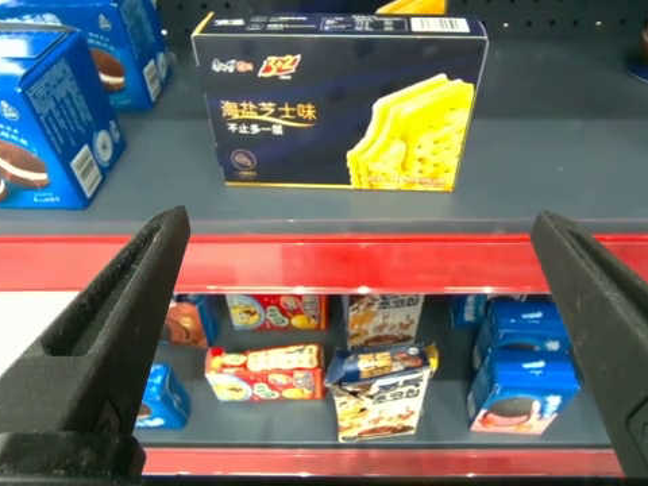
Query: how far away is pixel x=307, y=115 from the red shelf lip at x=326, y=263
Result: About 3.8 in apart.
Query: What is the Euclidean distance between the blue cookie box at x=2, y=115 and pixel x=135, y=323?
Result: That's roughly 9.2 in.
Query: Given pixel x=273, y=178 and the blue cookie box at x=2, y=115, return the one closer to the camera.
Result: The blue cookie box at x=2, y=115 is closest.
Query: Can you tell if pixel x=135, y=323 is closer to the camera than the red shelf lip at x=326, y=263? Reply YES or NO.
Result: YES
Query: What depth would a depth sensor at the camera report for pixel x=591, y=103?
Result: Somewhere near 15.8 in.
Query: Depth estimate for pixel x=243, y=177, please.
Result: Around 12.9 in.
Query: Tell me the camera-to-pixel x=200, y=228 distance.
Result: Pixel x=200, y=228 sits about 11.9 in away.
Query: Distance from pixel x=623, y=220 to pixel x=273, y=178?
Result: The distance is about 9.6 in.
